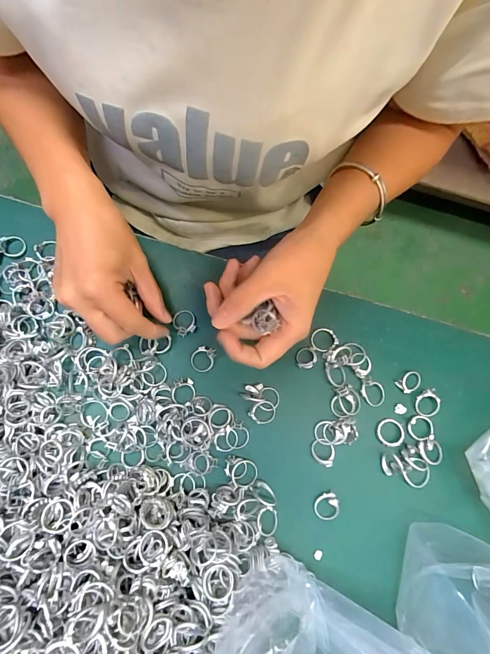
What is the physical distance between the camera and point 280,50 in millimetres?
186

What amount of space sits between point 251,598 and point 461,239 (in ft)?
3.811

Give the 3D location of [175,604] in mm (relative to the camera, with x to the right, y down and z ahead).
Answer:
(-48, 193, 241)

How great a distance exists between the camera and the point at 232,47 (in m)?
0.188

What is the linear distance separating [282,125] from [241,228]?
19.6 cm

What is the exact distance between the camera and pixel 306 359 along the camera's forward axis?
314mm

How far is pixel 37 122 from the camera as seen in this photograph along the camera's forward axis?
0.279m

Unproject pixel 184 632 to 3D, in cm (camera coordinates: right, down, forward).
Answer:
(-4.1, 20.9, 23.7)

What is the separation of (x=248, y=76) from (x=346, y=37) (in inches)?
2.12

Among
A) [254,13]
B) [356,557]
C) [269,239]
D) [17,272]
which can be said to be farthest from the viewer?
[269,239]

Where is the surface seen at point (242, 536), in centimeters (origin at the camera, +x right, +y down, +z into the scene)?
(-0.2, 16.5, 27.2)

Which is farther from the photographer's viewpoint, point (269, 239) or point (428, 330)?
point (269, 239)

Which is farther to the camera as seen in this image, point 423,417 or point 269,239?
point 269,239

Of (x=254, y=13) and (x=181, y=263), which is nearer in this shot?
(x=254, y=13)

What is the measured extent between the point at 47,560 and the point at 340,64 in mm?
372

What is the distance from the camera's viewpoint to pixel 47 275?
31.3 centimetres

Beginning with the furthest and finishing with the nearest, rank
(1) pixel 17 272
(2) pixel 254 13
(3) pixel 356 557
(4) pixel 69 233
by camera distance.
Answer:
(1) pixel 17 272 > (3) pixel 356 557 > (4) pixel 69 233 > (2) pixel 254 13

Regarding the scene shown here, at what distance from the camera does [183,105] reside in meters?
0.217

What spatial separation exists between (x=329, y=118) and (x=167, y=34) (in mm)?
106

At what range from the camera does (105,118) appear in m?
0.233

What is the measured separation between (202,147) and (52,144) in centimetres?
13.0

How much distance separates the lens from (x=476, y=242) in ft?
3.532

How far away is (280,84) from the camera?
197 millimetres
